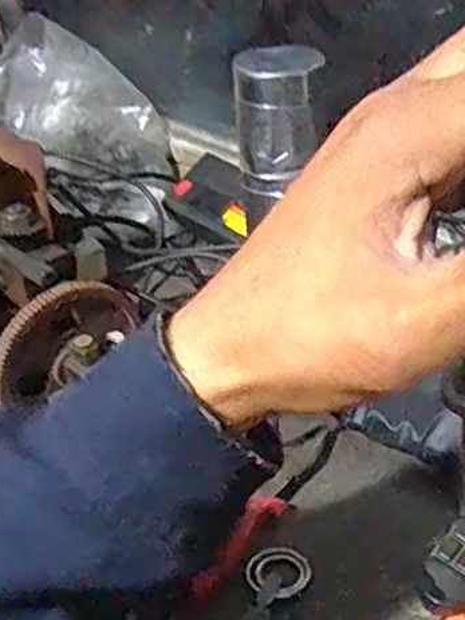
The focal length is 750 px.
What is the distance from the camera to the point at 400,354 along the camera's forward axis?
0.17 metres

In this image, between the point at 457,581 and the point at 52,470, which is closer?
the point at 52,470

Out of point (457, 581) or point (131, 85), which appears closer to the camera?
point (457, 581)

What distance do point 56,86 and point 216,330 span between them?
543 millimetres

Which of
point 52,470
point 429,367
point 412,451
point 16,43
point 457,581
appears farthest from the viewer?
point 16,43

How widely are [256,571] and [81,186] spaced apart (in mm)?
403

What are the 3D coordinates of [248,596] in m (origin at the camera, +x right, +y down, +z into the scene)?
(0.008, 0.144, 0.367)

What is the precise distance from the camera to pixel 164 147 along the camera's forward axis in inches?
27.61

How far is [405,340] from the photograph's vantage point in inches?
6.45

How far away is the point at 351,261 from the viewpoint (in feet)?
0.58

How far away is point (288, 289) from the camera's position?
185mm

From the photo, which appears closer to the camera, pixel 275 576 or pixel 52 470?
pixel 52 470

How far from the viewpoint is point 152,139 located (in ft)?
2.30

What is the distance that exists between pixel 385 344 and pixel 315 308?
0.067 ft

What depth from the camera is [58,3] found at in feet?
2.65

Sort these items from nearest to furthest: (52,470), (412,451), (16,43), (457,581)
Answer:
(52,470) < (457,581) < (412,451) < (16,43)

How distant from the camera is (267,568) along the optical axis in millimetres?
378

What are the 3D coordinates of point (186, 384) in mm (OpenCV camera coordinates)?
(-12, 21, 206)

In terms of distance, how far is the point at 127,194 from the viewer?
0.68 metres

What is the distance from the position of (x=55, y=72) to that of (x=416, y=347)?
595 millimetres

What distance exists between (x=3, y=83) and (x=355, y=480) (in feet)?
1.56

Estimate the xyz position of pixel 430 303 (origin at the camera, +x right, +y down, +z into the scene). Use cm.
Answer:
(4.3, -0.1, 16.2)

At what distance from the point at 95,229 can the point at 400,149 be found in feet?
1.50
